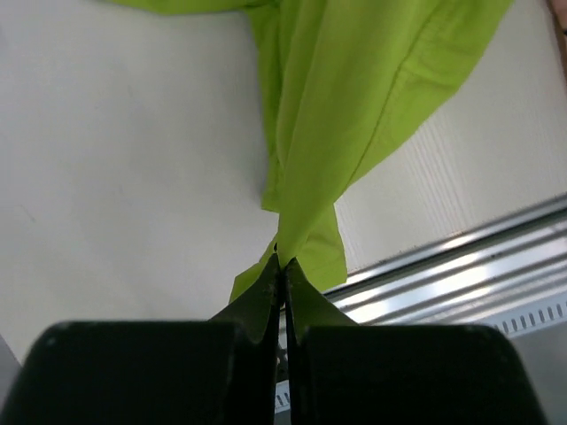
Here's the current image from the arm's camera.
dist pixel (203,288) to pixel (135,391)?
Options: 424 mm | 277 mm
424 mm

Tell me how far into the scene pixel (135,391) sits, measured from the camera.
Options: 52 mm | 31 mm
31 mm

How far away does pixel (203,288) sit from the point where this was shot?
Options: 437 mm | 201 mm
437 mm

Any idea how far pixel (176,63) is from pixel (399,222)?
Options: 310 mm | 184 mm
310 mm

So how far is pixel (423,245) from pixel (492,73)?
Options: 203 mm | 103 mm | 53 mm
203 mm

